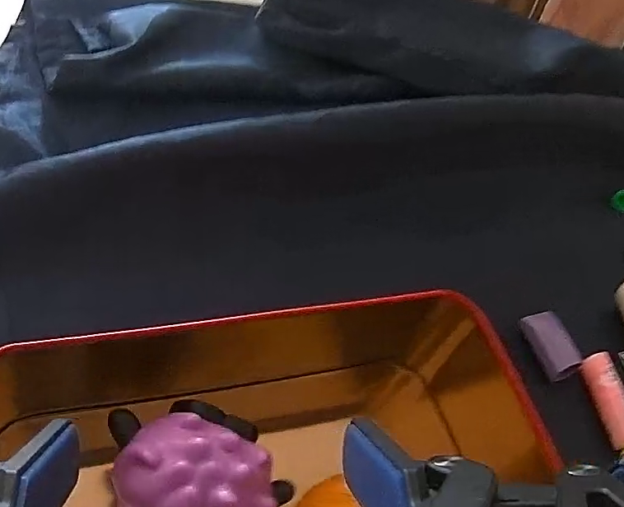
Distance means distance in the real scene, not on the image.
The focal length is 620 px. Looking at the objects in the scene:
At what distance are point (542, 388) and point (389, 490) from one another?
0.723 feet

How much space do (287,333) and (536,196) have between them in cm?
24.9

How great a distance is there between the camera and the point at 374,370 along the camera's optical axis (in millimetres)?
261

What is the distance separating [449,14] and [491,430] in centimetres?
35.7

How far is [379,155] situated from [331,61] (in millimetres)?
121

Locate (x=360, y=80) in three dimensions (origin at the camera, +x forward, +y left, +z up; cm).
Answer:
(41.4, -3.5, 11.9)

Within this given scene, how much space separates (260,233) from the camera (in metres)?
0.30

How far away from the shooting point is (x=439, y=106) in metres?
0.35

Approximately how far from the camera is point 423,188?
355 mm

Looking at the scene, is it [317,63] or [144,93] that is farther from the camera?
[317,63]

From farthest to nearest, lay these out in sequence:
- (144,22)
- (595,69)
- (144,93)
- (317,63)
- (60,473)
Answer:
1. (595,69)
2. (317,63)
3. (144,22)
4. (144,93)
5. (60,473)

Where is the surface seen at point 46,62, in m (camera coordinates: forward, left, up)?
(0.354, 0.164, 0.124)

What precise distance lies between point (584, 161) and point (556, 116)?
5.1 cm

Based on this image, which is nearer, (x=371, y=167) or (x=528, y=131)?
(x=371, y=167)

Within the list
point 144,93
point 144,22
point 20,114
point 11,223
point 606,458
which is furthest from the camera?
point 144,22

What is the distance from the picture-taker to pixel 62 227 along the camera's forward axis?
0.26 m

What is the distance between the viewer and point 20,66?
34.9 centimetres

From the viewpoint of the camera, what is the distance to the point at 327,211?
325mm

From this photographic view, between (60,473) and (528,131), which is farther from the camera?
(528,131)

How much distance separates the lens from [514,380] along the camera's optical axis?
0.702 feet

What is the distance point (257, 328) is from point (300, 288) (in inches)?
3.49

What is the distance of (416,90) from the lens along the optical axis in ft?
1.39

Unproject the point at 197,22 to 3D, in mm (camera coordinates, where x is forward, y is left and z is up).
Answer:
(407, 75, 163)
